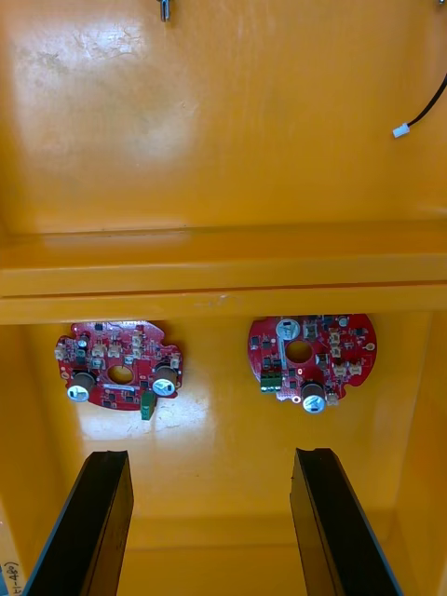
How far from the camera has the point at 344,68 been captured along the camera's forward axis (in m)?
0.211

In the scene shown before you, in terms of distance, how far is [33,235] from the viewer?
244mm

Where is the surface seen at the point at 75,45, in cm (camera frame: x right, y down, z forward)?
(-7.9, -13.9, 20.7)

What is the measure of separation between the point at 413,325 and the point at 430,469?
114mm

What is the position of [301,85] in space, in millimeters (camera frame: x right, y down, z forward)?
(51, -120, 214)

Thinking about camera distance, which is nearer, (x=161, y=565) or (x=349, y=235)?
(x=349, y=235)

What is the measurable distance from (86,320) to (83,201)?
86 mm

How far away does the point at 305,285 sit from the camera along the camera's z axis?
190 mm

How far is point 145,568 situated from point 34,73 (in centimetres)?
40.5

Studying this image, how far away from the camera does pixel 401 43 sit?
0.207 meters

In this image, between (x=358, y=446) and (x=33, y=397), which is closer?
(x=33, y=397)

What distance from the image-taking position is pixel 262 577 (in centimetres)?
32.4

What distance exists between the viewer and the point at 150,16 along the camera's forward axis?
7.96 inches

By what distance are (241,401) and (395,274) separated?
0.522 feet

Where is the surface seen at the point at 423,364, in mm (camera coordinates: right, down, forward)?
(160, 58, 279)

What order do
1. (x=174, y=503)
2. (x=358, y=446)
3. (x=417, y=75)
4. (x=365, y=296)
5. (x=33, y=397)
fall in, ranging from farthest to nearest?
(x=174, y=503) → (x=358, y=446) → (x=33, y=397) → (x=417, y=75) → (x=365, y=296)

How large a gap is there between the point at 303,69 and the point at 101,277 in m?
0.166

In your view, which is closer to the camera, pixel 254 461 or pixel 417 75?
pixel 417 75

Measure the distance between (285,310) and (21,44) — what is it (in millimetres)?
212

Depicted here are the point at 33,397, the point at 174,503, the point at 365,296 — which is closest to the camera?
the point at 365,296

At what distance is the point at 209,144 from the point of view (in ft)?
0.741

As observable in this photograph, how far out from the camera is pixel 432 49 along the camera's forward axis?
20.8 cm

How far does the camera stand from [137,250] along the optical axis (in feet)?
0.682
